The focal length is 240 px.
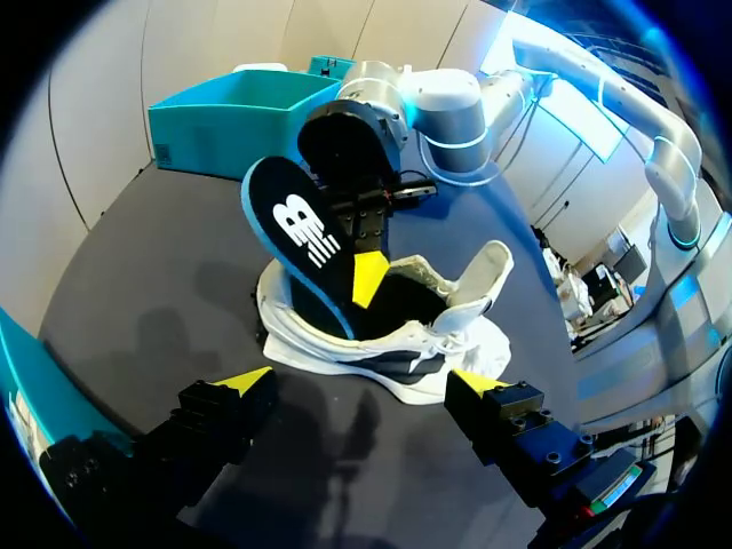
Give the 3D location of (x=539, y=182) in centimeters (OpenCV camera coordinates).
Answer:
(165.2, -92.0, 169.2)

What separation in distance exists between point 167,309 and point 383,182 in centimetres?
27.1

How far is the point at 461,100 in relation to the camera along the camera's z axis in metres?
0.218

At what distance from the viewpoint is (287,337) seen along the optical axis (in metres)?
0.185

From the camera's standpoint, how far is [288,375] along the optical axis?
221 millimetres

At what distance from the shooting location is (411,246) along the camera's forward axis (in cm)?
37.3

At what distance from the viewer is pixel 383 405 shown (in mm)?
230

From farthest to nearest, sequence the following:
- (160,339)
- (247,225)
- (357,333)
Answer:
(247,225)
(160,339)
(357,333)

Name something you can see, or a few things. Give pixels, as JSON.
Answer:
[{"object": "shoe", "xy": [390, 332]}]

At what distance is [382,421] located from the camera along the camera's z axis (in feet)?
0.722

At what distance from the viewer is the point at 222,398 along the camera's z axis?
6.0 centimetres

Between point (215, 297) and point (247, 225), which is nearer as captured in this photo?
point (215, 297)

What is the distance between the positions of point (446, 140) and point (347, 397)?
343mm

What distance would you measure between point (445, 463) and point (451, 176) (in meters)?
0.626

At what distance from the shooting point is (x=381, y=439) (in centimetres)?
20.8

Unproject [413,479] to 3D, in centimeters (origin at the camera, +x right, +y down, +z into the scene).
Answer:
(5.3, 21.1, 18.8)

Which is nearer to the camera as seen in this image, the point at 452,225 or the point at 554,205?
the point at 452,225

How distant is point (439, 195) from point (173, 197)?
0.531 m
